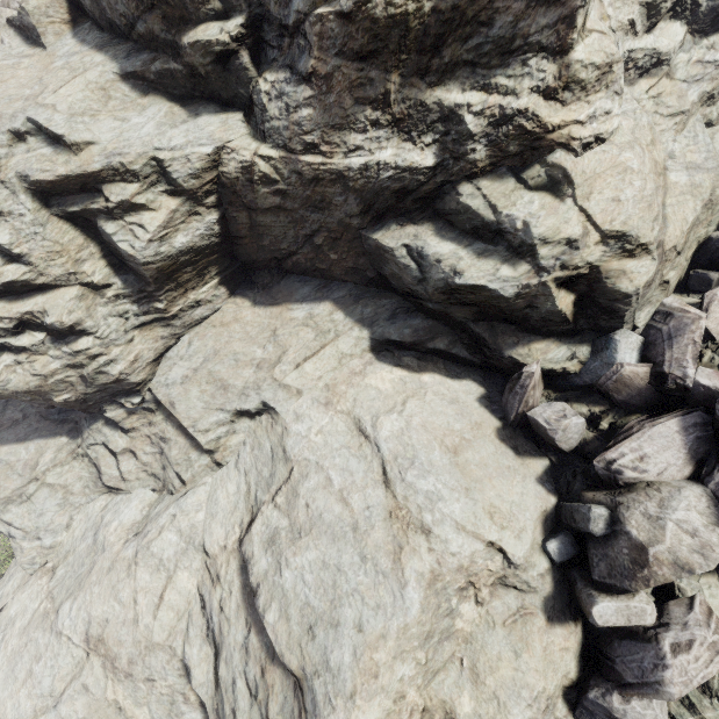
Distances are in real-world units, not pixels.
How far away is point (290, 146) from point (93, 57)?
273 centimetres

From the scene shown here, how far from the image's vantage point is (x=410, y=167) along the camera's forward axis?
4210mm

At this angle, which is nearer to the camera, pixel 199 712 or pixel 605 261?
pixel 605 261

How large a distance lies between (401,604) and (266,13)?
6.41 meters

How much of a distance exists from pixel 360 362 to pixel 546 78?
3.96 m

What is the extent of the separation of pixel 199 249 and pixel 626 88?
5.71 metres

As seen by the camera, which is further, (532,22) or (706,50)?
(706,50)

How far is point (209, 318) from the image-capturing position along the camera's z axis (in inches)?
249

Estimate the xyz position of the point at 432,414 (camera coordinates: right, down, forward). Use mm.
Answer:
(1012, 756, 5129)

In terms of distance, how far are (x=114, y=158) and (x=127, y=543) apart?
5.76 metres

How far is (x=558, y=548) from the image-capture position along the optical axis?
4.01m

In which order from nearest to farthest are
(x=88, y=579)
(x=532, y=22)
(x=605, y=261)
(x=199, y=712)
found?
1. (x=532, y=22)
2. (x=605, y=261)
3. (x=199, y=712)
4. (x=88, y=579)

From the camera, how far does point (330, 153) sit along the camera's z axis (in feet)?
13.8

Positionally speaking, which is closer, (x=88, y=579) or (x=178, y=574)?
(x=178, y=574)

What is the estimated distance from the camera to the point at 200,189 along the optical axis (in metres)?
4.80

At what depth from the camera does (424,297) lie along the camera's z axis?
5.25 m

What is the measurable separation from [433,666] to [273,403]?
12.3 feet

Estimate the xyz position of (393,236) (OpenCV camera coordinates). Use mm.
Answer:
(437, -1595, 4825)

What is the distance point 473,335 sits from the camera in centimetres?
529

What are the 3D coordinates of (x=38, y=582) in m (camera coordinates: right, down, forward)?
(-5.83, 4.06, 6.78)

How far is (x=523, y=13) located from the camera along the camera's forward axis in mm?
3330

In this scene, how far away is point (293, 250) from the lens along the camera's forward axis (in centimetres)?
572

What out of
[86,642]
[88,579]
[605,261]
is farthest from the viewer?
[88,579]
